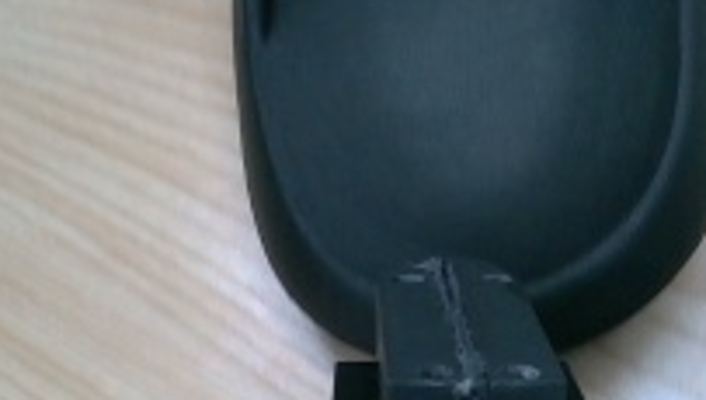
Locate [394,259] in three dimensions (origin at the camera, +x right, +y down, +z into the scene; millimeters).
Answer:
(7, 10, 126)

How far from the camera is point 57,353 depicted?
164 mm

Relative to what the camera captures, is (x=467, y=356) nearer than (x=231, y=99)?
Yes

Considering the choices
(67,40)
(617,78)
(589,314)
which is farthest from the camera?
(67,40)

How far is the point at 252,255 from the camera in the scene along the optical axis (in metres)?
0.16

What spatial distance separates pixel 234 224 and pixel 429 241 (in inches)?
2.27

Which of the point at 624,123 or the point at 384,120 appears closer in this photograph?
the point at 624,123

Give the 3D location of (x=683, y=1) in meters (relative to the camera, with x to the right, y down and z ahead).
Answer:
(0.053, -0.032, 0.123)

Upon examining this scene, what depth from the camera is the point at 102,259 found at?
0.17m

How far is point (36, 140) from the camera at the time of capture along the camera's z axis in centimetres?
20.2

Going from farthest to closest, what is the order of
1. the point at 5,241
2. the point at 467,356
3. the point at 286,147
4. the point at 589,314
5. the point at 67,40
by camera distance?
the point at 67,40 > the point at 5,241 > the point at 286,147 > the point at 589,314 > the point at 467,356

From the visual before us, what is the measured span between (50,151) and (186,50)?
4.3 centimetres

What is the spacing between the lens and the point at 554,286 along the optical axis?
10.6 cm

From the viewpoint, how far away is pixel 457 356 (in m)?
0.08

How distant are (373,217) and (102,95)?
103 millimetres

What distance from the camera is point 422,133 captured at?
0.14m

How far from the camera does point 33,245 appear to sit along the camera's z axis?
0.601 feet

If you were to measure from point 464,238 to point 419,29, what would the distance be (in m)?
0.06

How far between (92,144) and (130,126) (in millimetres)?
11

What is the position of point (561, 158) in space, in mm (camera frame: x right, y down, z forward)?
(35, -7, 126)

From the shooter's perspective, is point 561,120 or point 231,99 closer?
point 561,120

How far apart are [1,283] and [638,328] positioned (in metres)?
0.14

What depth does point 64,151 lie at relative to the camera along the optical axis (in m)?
0.20
